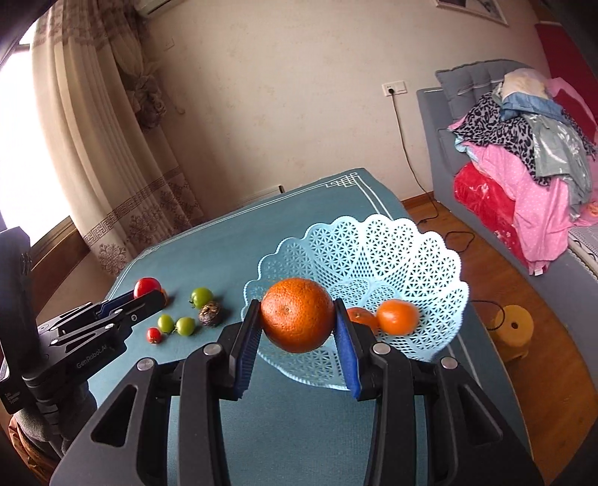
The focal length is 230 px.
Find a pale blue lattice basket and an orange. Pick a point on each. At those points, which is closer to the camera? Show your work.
Pale blue lattice basket: pixel (370, 262), depth ≈ 27.7 cm
Orange: pixel (298, 309), depth ≈ 10.1 cm
Comparison: 10.1 < 27.7
Answer: orange
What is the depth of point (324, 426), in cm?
15.2
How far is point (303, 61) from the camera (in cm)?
108.2
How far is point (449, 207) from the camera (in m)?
1.387
